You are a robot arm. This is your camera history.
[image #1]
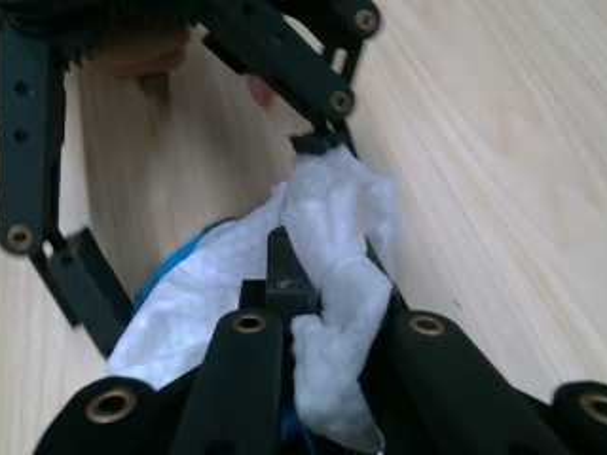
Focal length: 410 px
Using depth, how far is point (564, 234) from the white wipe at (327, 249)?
115 millimeters.

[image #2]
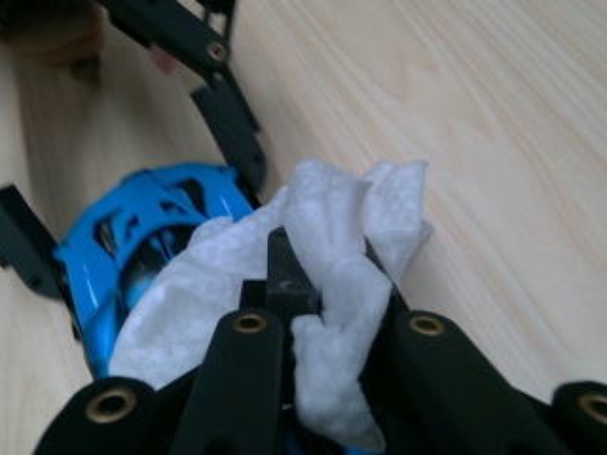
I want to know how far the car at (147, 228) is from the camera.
126 millimeters.

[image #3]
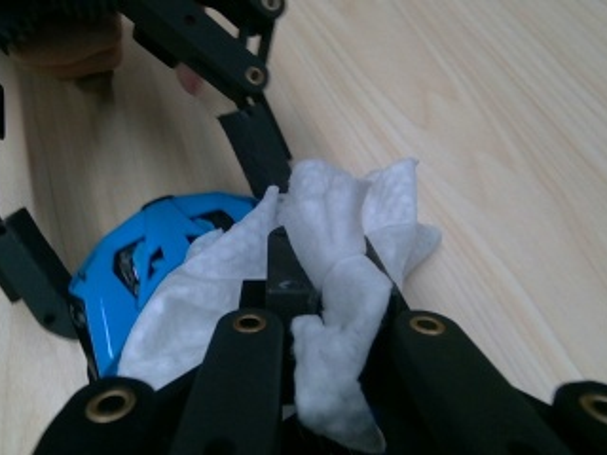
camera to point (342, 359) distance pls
69 millimeters.

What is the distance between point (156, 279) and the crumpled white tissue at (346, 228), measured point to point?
60 millimeters.

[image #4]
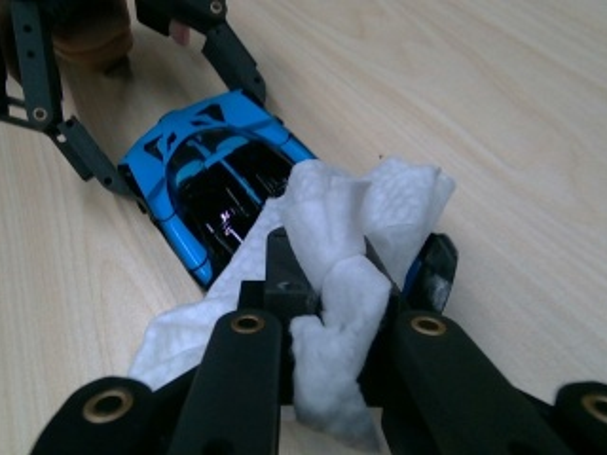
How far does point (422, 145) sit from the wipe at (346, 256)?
118 millimeters.

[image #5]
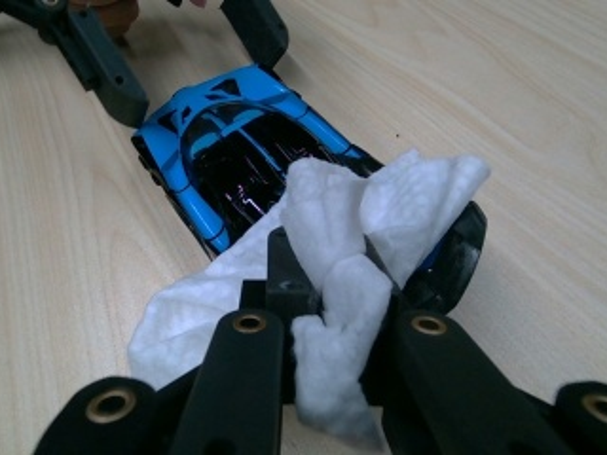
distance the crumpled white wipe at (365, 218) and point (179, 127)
105 millimeters.

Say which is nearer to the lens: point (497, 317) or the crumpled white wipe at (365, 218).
The crumpled white wipe at (365, 218).

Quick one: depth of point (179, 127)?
165 millimeters.

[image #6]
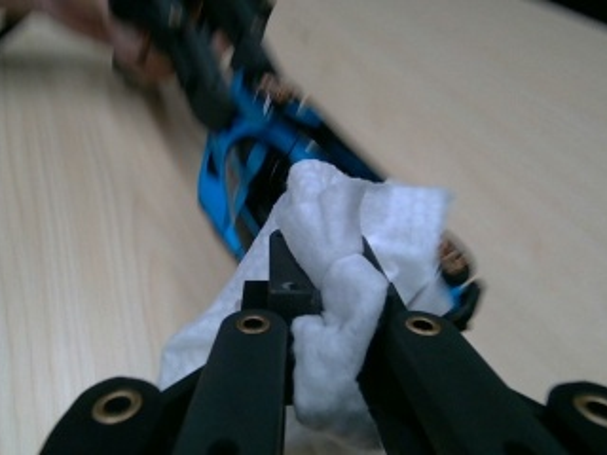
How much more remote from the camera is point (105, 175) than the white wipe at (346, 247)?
136 millimeters.

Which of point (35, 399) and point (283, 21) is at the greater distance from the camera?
Point (283, 21).

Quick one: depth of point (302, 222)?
91 millimeters.

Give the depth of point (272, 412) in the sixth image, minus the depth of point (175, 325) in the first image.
-29 millimeters.

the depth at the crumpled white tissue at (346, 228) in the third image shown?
86 millimeters.

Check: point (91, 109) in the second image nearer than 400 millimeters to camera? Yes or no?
Yes.

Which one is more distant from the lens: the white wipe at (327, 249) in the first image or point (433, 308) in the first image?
Point (433, 308) in the first image.

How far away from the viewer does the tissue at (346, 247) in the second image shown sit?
81 millimeters.

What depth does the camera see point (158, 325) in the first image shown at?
79 millimeters.

